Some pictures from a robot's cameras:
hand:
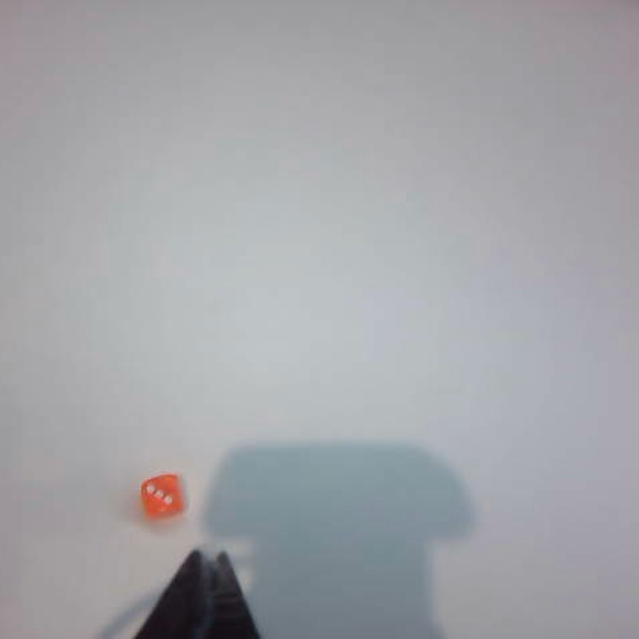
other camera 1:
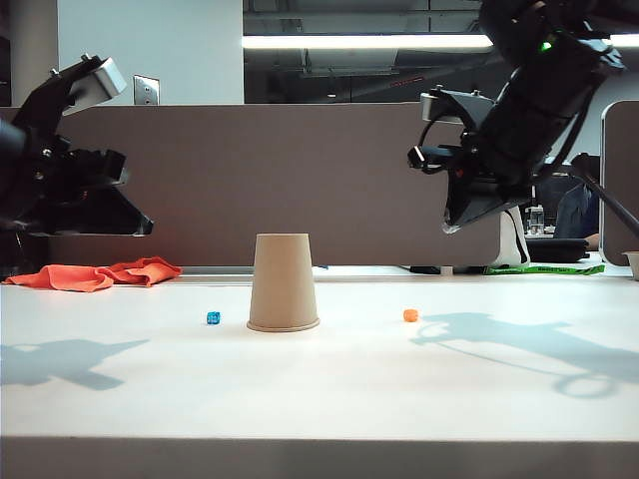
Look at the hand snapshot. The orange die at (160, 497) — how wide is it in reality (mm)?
roughly 14mm
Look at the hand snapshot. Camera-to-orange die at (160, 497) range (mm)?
roughly 195mm
